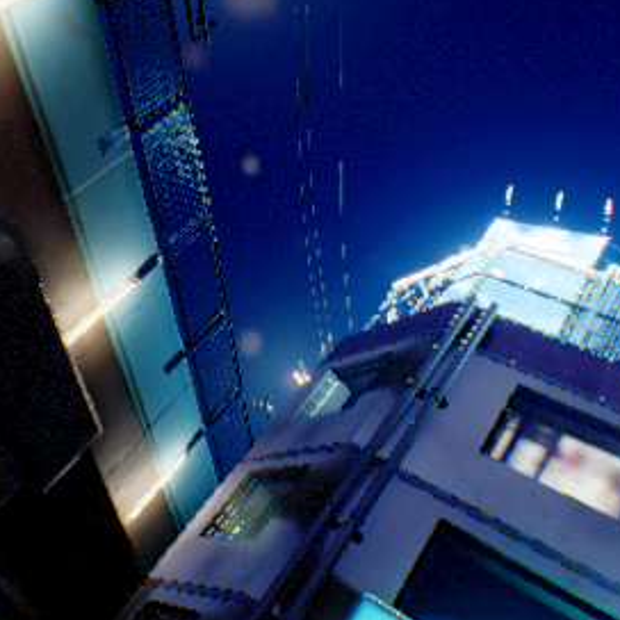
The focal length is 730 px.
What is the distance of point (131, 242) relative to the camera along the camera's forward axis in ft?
38.2

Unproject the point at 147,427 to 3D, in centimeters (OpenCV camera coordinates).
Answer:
(-321, 221, 1417)

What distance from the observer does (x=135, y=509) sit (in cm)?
1487

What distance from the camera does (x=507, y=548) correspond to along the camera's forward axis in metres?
11.3

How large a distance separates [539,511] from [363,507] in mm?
2651

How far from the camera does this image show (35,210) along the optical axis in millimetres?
9717

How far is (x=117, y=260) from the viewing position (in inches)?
454

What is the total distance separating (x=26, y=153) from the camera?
9.20 metres

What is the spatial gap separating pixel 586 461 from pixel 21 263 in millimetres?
9650

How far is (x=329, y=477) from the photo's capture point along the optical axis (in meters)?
12.2

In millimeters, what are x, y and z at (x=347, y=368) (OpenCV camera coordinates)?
(742, 1180, 16045)

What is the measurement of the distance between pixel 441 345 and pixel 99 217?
649 centimetres

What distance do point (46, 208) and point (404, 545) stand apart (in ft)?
23.6

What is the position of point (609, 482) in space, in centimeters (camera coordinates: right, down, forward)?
(481, 272, 1266)

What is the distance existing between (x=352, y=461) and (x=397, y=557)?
171 centimetres

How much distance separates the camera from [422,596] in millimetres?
11531

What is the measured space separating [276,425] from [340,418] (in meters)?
2.48

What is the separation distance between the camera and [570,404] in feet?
42.6
